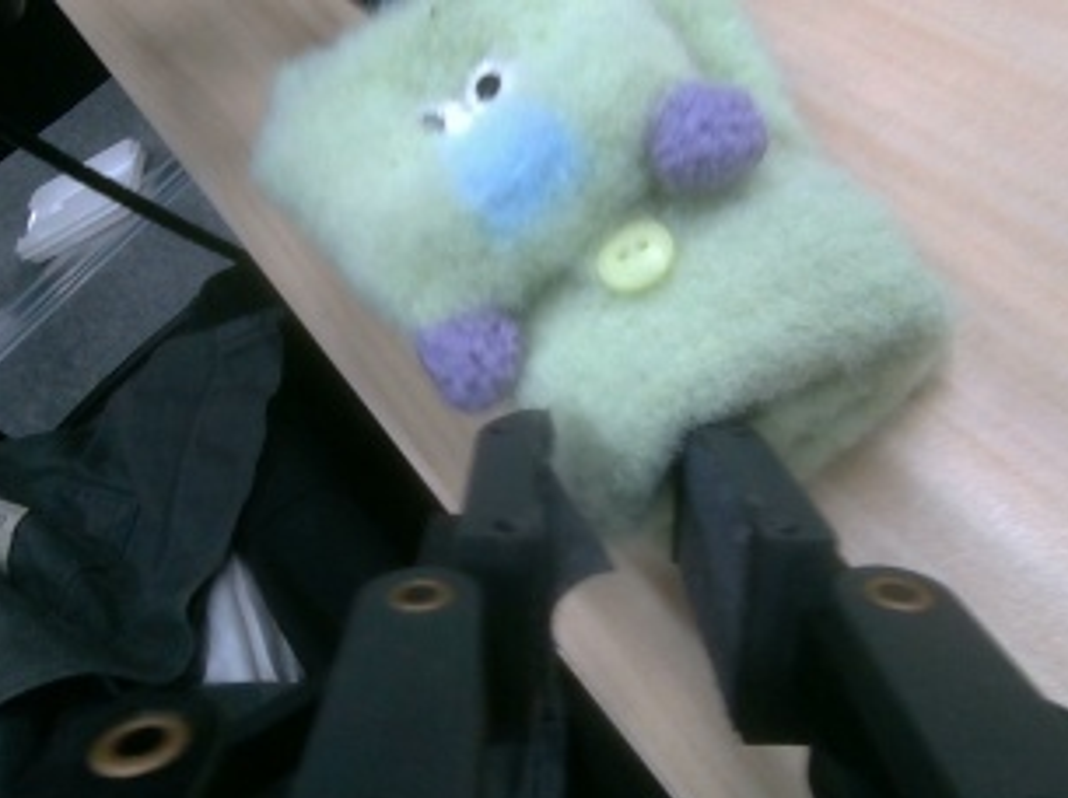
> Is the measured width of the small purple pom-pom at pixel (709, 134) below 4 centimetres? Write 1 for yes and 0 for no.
1
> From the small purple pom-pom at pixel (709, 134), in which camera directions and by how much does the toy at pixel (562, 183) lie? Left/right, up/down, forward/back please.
2.0 centimetres left, then 0.5 centimetres down, then 0.5 centimetres forward
